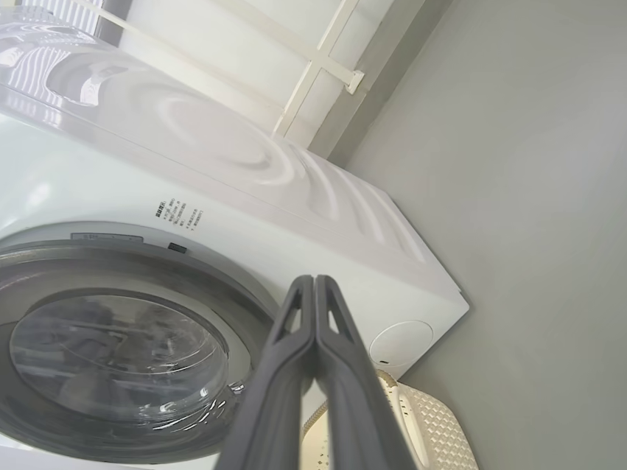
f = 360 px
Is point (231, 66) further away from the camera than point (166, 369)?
yep
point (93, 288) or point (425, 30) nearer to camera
Point (93, 288) is closer to the camera.
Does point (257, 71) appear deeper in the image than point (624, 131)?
yep
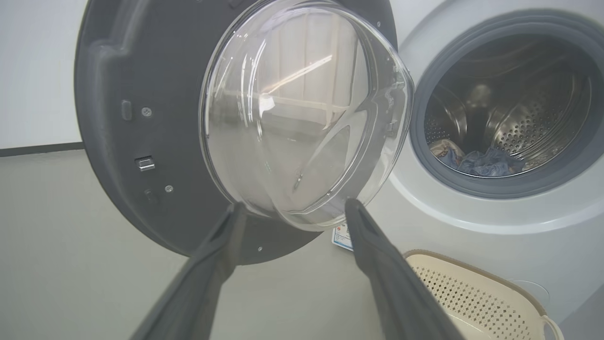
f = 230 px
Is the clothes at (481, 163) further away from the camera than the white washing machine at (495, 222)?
yep
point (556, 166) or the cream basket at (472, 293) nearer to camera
Point (556, 166) is closer to the camera.
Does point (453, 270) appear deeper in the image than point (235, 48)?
yep
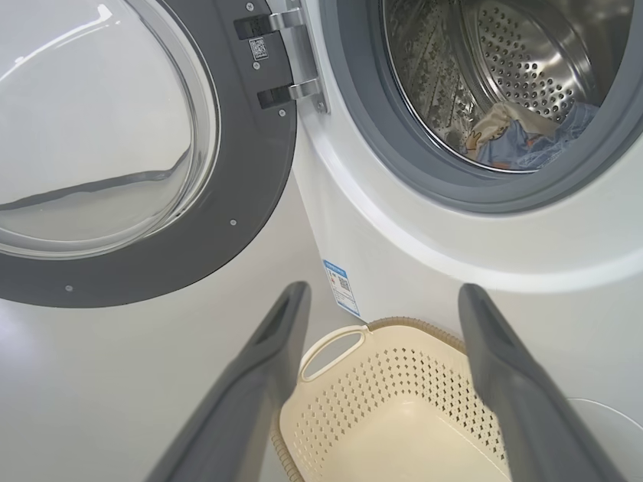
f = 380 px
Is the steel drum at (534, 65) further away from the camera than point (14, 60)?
yep
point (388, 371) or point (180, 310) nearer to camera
Point (388, 371) is closer to the camera.
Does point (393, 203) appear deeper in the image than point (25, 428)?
nope
